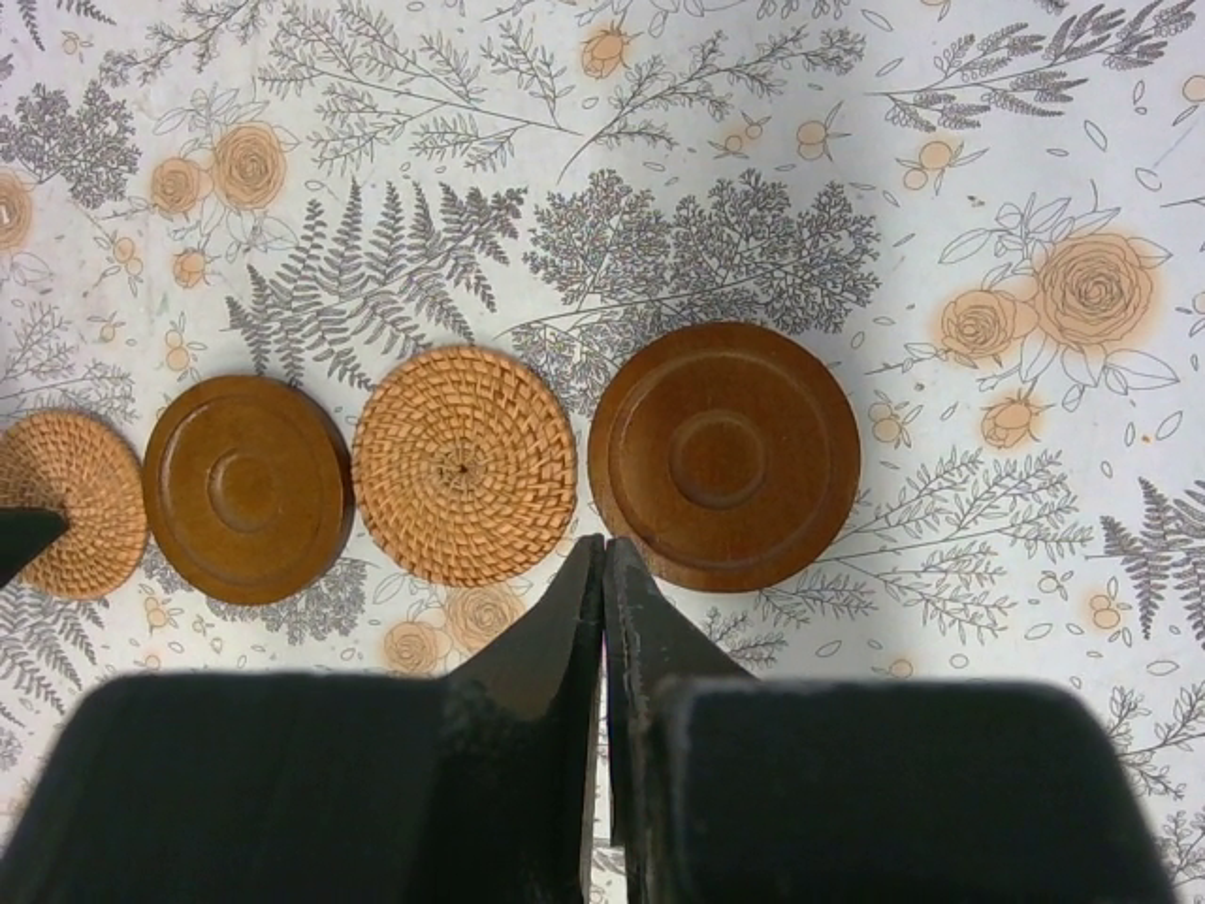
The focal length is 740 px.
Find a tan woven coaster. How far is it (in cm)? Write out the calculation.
Pixel: (462, 452)
Opposite edges: (464, 347), (464, 584)
Size in pixels = 584 - 347 = 237 px
True size ~ 10.5 cm
Depth = focal length * true size / size in pixels = 740 * 10.5 / 237 = 32.8 cm
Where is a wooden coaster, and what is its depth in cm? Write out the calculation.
Pixel: (725, 456)
Opposite edges: (627, 362), (823, 549)
Size in pixels = sqrt((823 - 627)**2 + (549 - 362)**2) = 271 px
True size ~ 10.8 cm
Depth = focal length * true size / size in pixels = 740 * 10.8 / 271 = 29.5 cm
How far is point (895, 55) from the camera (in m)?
0.28
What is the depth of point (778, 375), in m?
0.29
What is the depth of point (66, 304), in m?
0.37
